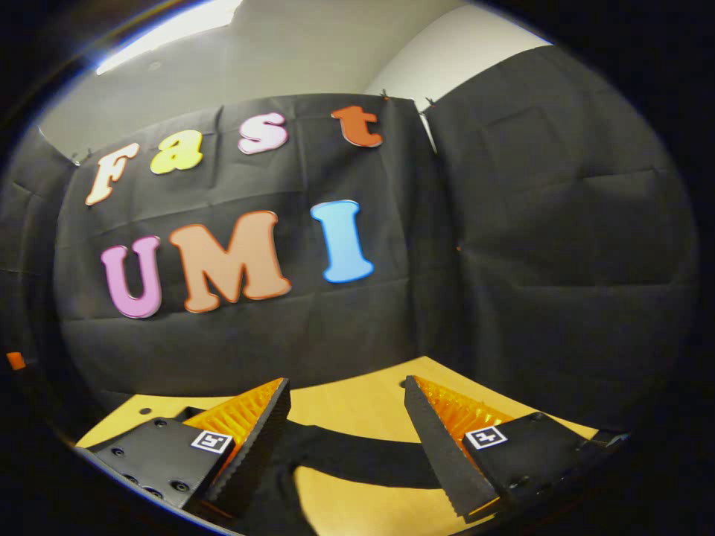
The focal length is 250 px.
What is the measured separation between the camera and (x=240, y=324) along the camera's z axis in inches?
25.90

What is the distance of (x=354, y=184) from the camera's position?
2.753 feet

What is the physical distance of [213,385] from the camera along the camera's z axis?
59.7cm

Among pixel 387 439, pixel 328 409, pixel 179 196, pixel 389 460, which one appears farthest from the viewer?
pixel 179 196

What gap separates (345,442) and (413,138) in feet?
3.931

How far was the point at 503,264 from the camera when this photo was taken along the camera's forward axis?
77.2 centimetres

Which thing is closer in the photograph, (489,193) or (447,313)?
(489,193)

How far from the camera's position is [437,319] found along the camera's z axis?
85.9 centimetres

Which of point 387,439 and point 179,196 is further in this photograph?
point 179,196

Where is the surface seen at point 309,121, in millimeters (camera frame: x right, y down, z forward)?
(-175, -685, 822)

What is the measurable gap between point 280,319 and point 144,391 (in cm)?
63.6

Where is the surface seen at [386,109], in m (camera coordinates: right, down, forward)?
(0.153, -0.853, 0.921)

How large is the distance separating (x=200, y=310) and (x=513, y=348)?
109.5 centimetres

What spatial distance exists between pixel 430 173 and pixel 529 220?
0.459 metres

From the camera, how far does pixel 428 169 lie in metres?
0.920

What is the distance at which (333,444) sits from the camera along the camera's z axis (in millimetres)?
370

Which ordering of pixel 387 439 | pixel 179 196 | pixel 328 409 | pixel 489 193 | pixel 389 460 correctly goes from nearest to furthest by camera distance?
pixel 389 460, pixel 387 439, pixel 328 409, pixel 179 196, pixel 489 193

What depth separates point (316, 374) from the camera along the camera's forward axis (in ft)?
2.290

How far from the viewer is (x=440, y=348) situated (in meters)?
0.854

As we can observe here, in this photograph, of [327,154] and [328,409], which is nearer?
[328,409]

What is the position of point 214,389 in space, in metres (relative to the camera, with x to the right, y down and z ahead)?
(-0.458, 0.436, 0.594)

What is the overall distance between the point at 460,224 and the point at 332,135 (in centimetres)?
63.8

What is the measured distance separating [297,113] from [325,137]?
7.97 inches
